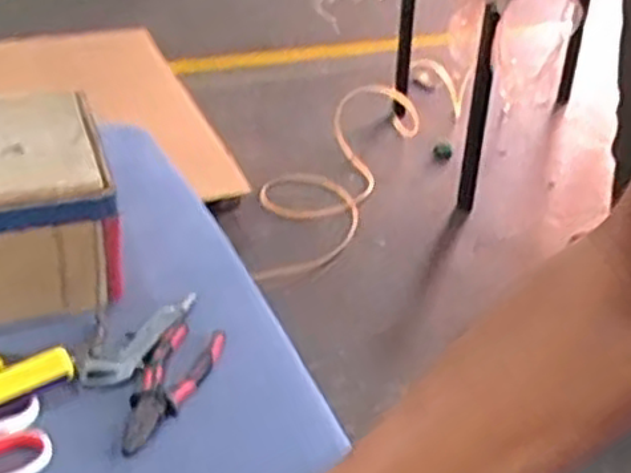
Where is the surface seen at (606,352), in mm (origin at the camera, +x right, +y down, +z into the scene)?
(129, 51, 373)

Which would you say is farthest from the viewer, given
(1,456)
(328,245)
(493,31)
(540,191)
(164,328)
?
(540,191)

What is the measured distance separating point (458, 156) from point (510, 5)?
26.33 inches

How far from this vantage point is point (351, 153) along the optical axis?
2648 millimetres

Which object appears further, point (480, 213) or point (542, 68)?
point (480, 213)

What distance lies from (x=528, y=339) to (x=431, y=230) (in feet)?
6.430

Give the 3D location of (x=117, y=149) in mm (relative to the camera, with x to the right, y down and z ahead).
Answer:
(-235, -104, 1029)

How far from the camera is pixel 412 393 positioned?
37.7 centimetres

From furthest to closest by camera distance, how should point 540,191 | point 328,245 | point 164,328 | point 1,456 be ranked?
1. point 540,191
2. point 328,245
3. point 164,328
4. point 1,456

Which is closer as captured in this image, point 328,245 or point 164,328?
point 164,328

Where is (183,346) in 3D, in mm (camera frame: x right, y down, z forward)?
(-117, 98, 772)

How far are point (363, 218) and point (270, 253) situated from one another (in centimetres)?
32.2

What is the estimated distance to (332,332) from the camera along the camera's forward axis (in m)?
2.010

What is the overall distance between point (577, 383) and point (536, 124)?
8.034ft

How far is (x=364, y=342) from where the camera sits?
6.587 ft

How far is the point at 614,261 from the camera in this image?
0.380 meters

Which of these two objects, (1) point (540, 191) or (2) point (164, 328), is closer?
(2) point (164, 328)

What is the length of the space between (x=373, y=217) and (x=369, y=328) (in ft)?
1.370

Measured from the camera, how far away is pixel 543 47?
208.6 cm

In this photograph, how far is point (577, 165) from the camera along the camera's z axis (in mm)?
2684

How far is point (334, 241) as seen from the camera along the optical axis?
226.4 cm

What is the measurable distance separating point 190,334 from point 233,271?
0.103 metres

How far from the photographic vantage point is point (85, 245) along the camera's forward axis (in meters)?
0.787
